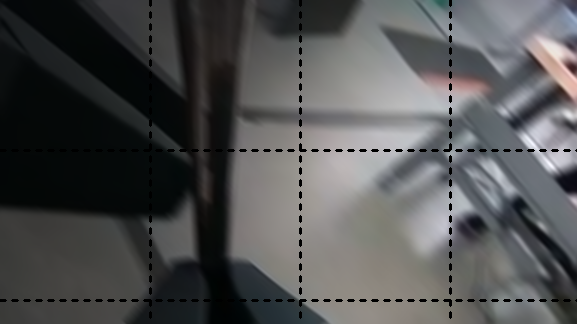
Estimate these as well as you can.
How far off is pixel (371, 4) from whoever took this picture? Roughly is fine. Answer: 14 feet.
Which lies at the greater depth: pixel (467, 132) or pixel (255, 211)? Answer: Pixel (467, 132).
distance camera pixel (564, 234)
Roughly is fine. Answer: 8 feet.
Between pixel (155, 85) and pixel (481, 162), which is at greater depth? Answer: Pixel (481, 162).
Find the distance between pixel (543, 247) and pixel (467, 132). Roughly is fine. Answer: 2 feet.
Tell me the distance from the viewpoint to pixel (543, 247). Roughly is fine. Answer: 9 feet.
